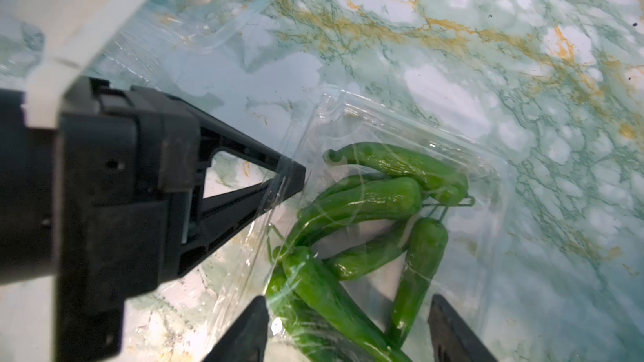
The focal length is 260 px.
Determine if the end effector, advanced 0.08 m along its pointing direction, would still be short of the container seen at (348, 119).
yes

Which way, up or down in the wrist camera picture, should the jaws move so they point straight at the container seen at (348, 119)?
up

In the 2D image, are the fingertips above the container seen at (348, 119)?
no

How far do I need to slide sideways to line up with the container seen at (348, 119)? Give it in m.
right by 0.006 m

